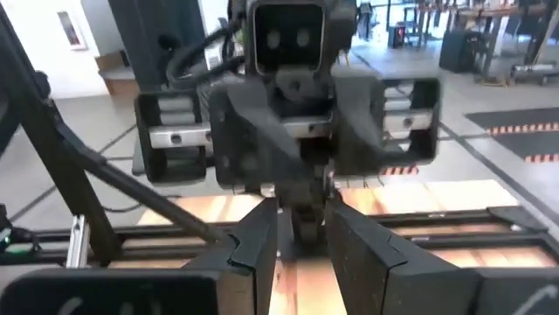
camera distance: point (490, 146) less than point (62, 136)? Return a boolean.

false

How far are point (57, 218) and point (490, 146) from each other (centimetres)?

353.5

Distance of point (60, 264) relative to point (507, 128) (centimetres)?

335.0

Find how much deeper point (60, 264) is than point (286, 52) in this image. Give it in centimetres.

33.8

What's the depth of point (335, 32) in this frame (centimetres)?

18.0

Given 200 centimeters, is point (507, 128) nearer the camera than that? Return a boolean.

false

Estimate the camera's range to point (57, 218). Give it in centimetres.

213.2

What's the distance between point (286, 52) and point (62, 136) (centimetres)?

37.5

